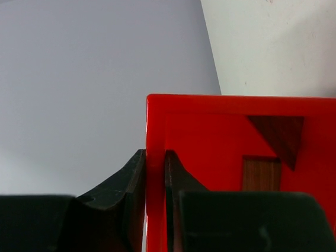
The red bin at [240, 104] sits 118mm from the camera.
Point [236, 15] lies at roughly 333mm from the camera.
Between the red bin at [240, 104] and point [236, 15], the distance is 269mm.
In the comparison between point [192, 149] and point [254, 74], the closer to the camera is point [192, 149].
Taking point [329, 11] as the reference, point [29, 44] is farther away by 401mm.
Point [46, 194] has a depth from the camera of 590mm.
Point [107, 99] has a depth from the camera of 579mm.
